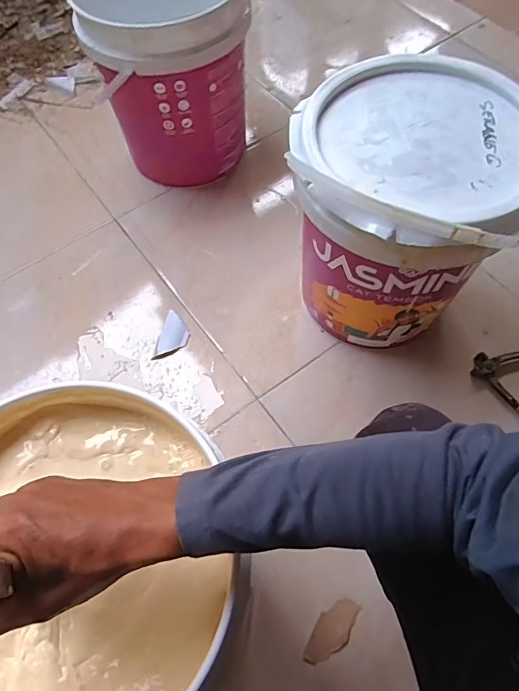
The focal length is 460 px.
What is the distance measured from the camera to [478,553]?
264 mm

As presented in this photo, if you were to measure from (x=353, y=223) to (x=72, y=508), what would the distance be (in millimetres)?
394

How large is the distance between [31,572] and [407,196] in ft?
1.62

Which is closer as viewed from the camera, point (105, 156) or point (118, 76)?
point (118, 76)

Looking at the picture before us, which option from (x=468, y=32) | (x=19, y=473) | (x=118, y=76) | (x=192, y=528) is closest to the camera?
(x=192, y=528)

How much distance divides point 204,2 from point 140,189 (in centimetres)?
35.5

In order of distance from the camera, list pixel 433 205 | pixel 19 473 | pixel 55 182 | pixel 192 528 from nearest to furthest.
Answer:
pixel 192 528, pixel 19 473, pixel 433 205, pixel 55 182

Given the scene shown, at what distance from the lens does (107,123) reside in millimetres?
1046

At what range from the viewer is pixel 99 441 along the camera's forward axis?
1.455 ft

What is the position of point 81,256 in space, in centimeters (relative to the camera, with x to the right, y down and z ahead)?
(-35.3, -17.6, 90.3)

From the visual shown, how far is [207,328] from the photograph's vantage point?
0.81 m

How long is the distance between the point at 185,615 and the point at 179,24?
2.598 feet

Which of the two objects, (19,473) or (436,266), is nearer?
(19,473)

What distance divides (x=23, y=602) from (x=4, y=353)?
64.5cm

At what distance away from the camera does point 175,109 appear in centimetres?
80.1

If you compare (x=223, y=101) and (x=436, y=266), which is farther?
(x=223, y=101)

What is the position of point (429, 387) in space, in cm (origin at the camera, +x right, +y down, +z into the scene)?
(28.4, 7.1, 77.4)

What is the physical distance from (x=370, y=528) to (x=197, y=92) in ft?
2.46

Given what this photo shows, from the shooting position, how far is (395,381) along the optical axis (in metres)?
0.78

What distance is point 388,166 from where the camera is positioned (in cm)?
54.2

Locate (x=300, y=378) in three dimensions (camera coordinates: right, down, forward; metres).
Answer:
(0.069, 0.056, 0.779)

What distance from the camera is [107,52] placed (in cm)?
73.2
